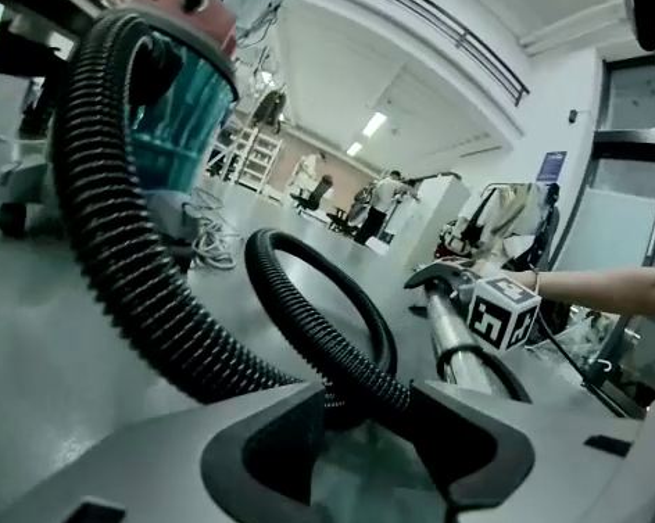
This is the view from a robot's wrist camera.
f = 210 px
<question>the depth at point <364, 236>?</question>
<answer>372.6cm.</answer>
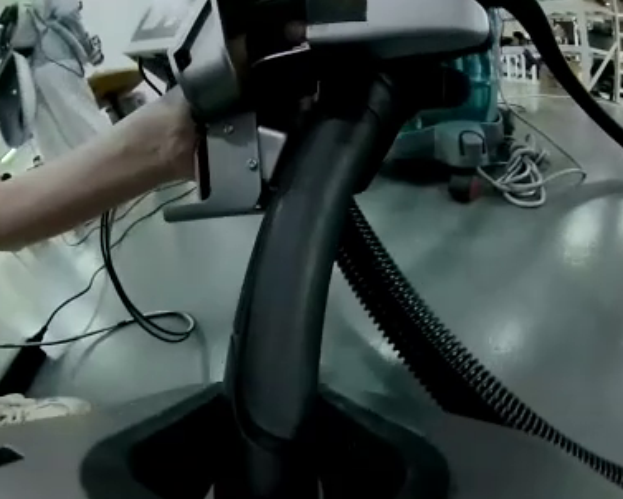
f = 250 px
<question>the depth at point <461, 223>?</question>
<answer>34.7cm.</answer>
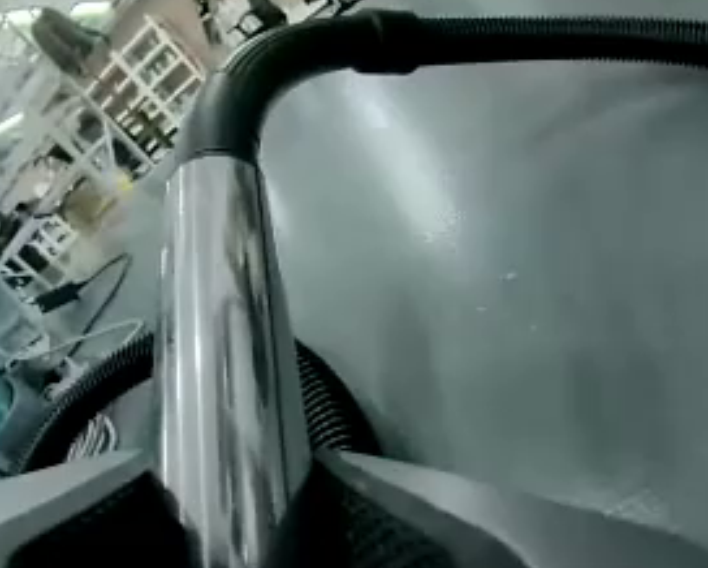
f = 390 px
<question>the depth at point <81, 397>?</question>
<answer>21.4cm.</answer>
